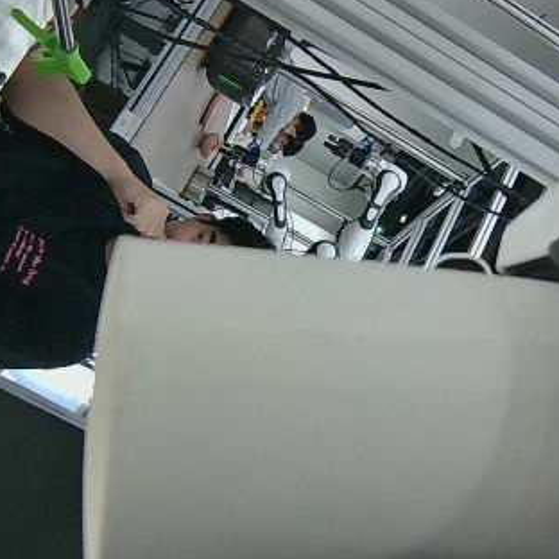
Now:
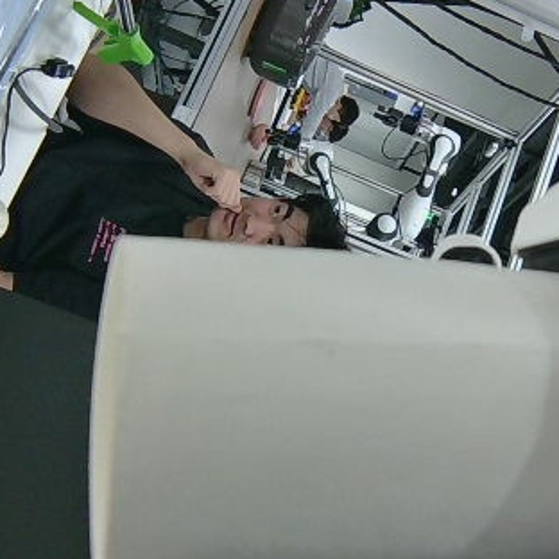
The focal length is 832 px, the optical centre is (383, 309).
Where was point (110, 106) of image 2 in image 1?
[42, 116]
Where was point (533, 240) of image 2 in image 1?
moved
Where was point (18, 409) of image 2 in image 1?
out of view
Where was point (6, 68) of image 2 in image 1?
out of view
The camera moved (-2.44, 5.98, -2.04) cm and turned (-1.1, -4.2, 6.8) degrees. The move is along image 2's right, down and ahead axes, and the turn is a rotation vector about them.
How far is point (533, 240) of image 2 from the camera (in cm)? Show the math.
Match in image 1: it moved, so can't triangulate
Estimated depth ≈ 13.2 cm
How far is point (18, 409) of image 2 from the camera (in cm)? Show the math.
Match in image 1: out of view, so can't triangulate
Estimated depth ≈ 62.4 cm
